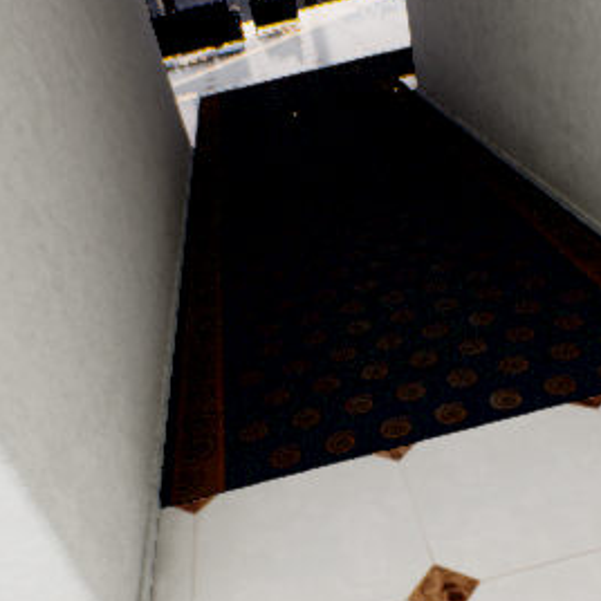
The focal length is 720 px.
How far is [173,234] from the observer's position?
4.90 meters

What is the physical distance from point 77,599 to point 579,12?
132 inches

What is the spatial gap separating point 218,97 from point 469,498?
27.9 ft

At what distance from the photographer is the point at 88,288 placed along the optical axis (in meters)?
2.66

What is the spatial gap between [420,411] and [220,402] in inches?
36.0

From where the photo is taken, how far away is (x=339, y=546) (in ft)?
7.16

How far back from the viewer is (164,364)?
11.4 ft

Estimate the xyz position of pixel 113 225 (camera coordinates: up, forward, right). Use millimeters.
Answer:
(281, 3326, -787)

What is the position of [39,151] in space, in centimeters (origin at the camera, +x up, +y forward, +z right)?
(45, 262, -84)

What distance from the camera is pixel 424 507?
224 cm

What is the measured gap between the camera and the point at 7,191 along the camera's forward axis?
2.20 metres

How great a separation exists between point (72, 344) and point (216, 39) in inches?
462

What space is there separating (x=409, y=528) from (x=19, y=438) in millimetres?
1168

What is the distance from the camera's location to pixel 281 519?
237 centimetres

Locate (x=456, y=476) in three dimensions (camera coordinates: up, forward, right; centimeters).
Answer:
(-61, 235, 54)

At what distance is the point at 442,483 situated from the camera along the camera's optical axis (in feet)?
7.65

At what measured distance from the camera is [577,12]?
3.63m
